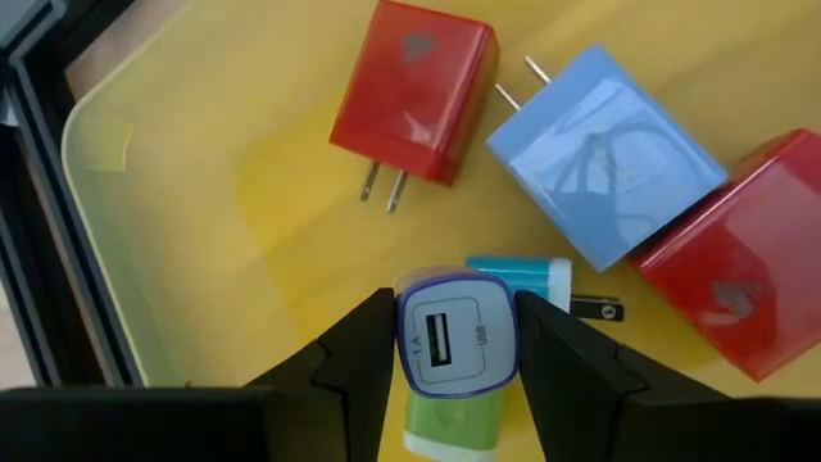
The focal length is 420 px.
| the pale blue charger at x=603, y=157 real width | 5.4 cm. |
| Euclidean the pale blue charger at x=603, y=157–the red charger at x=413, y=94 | 6.6 cm. |
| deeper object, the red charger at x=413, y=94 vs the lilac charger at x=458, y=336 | The red charger. |
